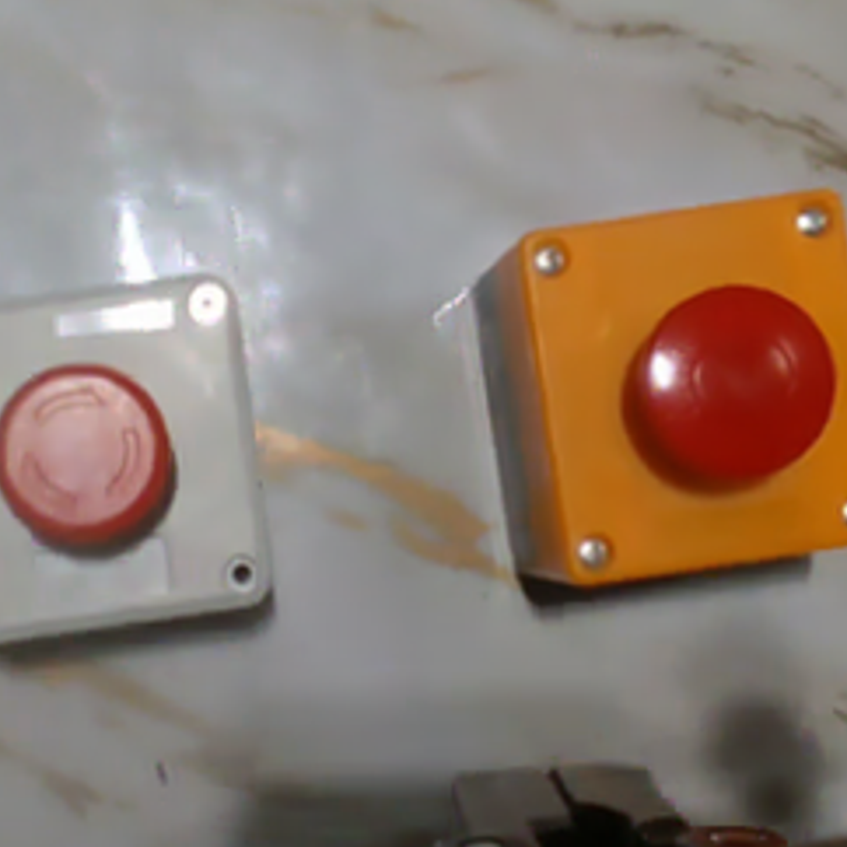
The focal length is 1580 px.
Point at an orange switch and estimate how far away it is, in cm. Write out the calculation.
Location: (698, 390)
Endpoints: (654, 217), (707, 563)
Size in the image = √((707 - 654)² + (563 - 217)²) = 350 px
True size ≈ 7.6 cm
Depth = focal length · true size / size in the image = 1580 · 7.6 / 350 = 34.3 cm
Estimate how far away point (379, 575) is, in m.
0.403
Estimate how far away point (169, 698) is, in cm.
39.9
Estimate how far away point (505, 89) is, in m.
0.410
